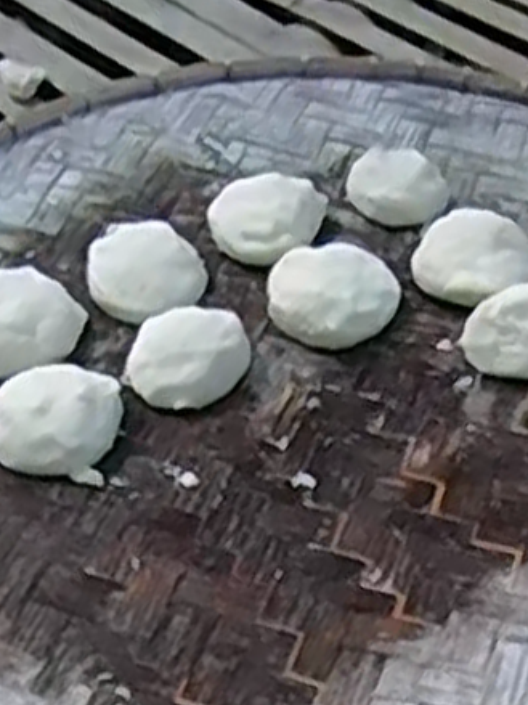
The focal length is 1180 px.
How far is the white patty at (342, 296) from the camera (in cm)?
80.2
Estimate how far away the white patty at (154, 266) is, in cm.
82.4
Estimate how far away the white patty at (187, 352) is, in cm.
76.6
